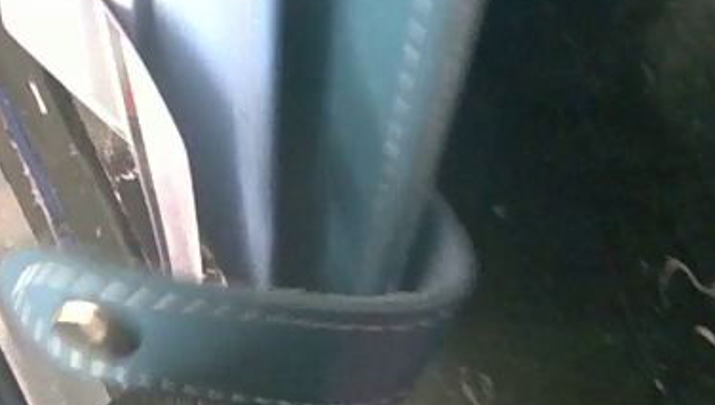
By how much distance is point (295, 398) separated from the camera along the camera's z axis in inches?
3.55

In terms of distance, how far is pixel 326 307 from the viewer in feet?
0.281

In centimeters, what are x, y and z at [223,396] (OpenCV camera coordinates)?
(-1.5, 2.2, 9.1)

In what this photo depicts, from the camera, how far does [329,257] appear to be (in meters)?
0.100

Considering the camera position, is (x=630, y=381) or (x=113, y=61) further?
(x=113, y=61)

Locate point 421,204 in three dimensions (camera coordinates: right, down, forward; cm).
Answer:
(0.6, 0.0, 9.2)

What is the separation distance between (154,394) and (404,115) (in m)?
0.043

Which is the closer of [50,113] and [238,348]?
[238,348]

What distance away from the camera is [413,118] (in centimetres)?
8.6

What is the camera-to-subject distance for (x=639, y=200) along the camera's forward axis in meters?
0.096

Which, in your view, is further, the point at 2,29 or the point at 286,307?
the point at 2,29

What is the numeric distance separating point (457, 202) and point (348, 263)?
30mm

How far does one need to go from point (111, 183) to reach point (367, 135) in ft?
0.576

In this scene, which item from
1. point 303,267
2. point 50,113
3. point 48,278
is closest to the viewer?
point 48,278

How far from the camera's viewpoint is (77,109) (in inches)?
9.85

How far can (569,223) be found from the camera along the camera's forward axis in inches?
4.17

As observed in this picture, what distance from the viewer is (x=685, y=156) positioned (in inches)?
3.53

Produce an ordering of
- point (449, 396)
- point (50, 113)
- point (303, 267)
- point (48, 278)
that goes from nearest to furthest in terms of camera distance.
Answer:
1. point (48, 278)
2. point (303, 267)
3. point (449, 396)
4. point (50, 113)

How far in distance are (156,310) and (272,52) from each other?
0.109ft

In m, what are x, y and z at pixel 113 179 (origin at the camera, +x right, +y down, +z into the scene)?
(-0.076, -0.007, 0.247)

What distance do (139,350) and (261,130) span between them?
32 mm

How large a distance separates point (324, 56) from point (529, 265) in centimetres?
4.2

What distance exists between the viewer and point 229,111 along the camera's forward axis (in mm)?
109
